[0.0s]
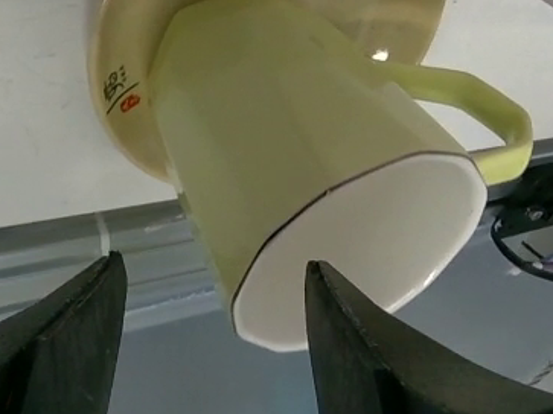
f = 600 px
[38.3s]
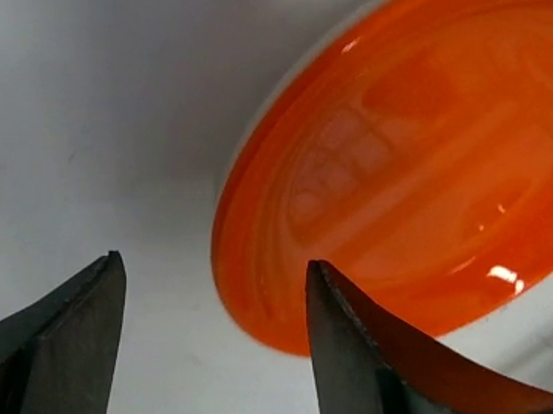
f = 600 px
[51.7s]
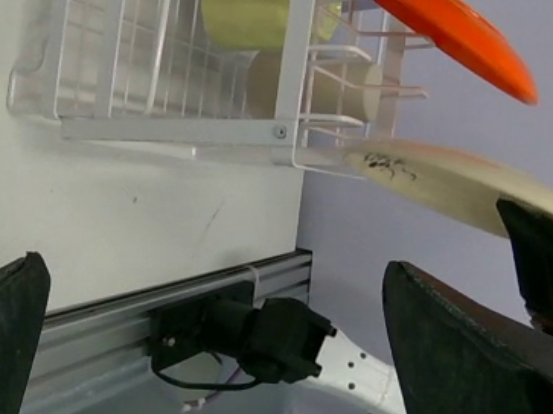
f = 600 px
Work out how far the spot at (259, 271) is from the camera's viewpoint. 0.820 m.
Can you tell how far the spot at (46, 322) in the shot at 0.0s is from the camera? 0.098 m.
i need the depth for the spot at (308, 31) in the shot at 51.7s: 0.314 m.
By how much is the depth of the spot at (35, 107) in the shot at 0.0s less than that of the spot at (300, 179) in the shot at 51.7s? 0.677 m.
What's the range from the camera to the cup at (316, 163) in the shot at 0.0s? 0.150 m.
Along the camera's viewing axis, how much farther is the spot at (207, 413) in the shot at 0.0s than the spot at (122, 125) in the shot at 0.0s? 0.274 m.
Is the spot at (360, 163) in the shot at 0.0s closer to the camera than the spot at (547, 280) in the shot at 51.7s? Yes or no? Yes.
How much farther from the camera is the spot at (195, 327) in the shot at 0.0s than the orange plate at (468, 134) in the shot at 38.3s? 0.206 m.
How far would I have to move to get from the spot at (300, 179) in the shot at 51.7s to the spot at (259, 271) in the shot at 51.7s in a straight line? 0.165 m.
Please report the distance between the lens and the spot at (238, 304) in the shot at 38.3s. 0.181 m.
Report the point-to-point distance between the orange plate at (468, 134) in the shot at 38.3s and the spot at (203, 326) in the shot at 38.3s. 0.113 m.
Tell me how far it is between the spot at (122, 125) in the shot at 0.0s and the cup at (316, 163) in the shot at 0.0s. 0.110 m.
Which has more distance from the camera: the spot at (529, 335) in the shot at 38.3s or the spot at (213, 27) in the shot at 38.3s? The spot at (529, 335) in the shot at 38.3s.
